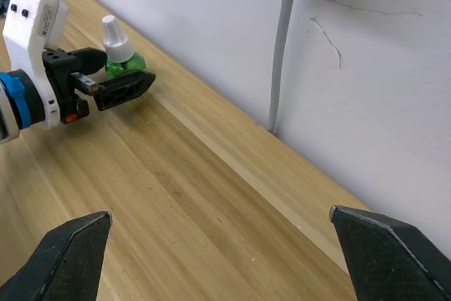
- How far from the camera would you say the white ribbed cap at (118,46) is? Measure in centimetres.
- Around 34.8 centimetres.
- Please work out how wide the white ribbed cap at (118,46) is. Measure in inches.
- Around 1.0 inches.
